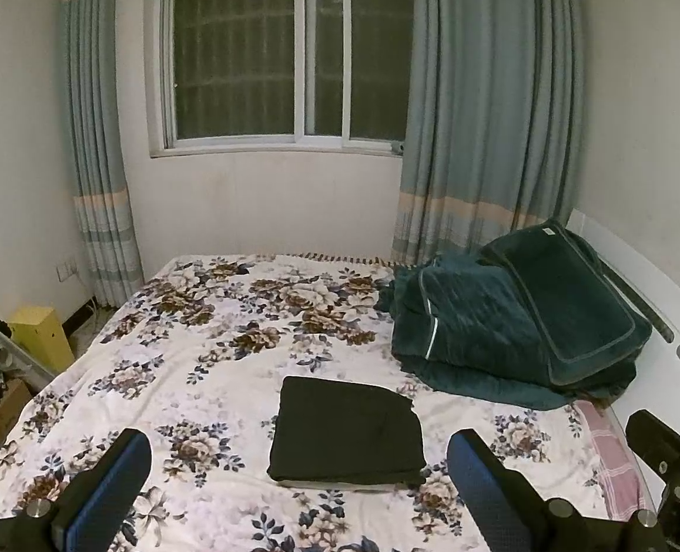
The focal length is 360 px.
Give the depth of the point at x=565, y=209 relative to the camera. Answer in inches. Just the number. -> 64.7
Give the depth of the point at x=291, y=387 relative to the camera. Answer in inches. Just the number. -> 32.5
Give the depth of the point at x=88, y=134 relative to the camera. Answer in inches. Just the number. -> 60.7
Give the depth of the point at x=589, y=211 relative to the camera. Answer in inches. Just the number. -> 56.8
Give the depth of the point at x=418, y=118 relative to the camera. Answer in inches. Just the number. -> 61.3
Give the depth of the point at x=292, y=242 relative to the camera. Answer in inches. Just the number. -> 76.6
